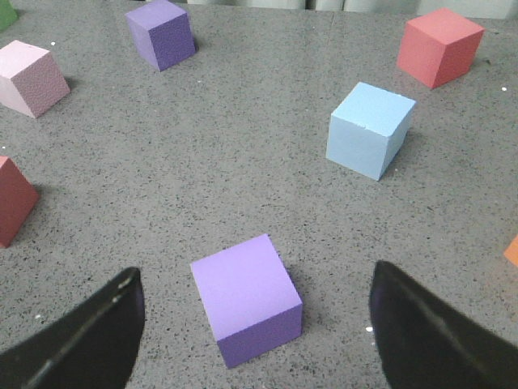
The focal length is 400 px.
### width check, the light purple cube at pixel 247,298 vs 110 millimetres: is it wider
Nope.

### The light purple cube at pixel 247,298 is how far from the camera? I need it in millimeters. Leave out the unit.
267

